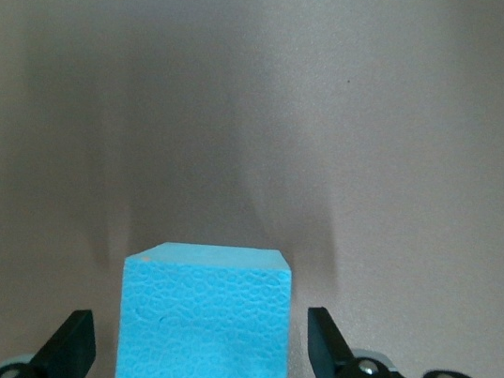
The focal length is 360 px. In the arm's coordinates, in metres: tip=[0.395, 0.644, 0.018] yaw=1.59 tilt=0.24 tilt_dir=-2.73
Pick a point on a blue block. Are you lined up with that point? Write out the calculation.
Blue block: pixel (203, 326)
Spot straight below the gripper: (201, 314)
Offset right in the picture ≈ 0.007 m
Offset up in the picture ≈ 0.006 m, after correcting for the viewing angle (in raw pixels, the point is below the landing spot)
Picture right, in the arm's axes = (cos(yaw), sin(yaw)) = (cos(1.59), sin(1.59)) = (-0.019, 1.000)
Picture up, in the arm's axes = (-sin(yaw), cos(yaw)) = (-1.000, -0.019)
Move = offset right × picture right + offset up × picture up = 0.007 × (-0.019, 1.000) + 0.006 × (-1.000, -0.019) = (-0.006, 0.007) m
Target = tip + move = (0.395, 0.644) + (-0.006, 0.007) = (0.389, 0.651) m
Length of the move = √((-0.006)² + 0.007²) = 0.009 m
Lined up (within 0.02 m)? 0.009 < 0.02, so yes
